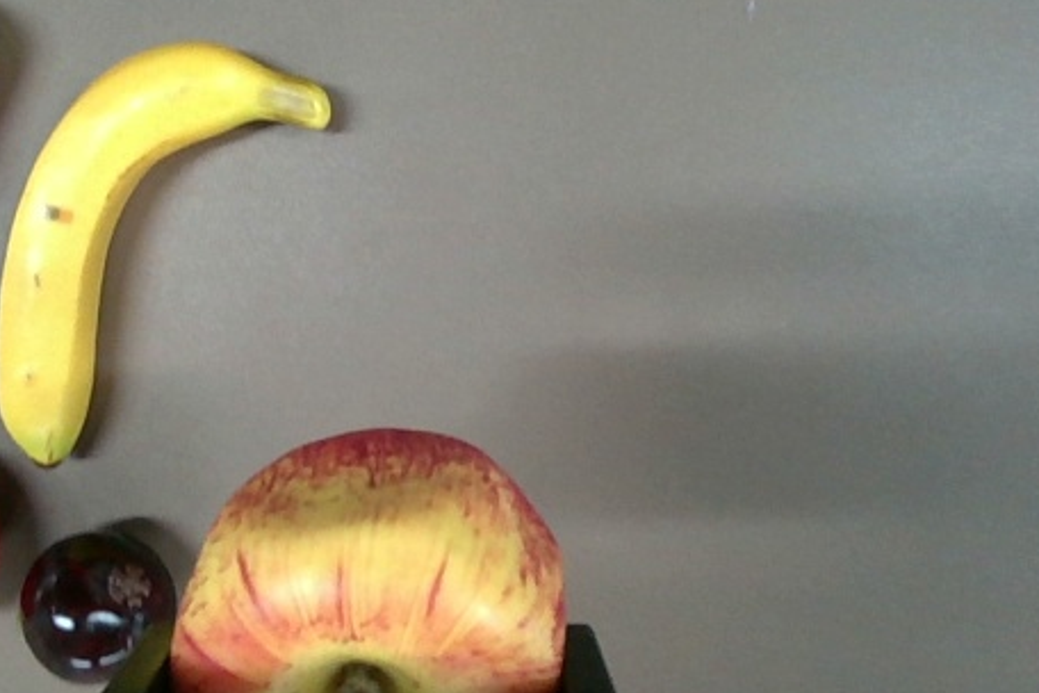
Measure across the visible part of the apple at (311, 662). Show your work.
True size ≈ 6.0 cm
Edges: (172, 662), (559, 662)
Size in the image = 559 − 172 = 387 px
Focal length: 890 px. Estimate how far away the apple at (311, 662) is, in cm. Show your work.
Distance = focal length × true size / size in the image = 890 × 6.0 / 387 = 13.8 cm
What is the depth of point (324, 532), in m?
0.134
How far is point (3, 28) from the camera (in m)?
0.362
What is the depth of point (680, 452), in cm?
36.2
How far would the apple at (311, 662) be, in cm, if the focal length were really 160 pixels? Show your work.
Distance = focal length × true size / size in the image = 160 × 6.0 / 387 = 2.5 cm
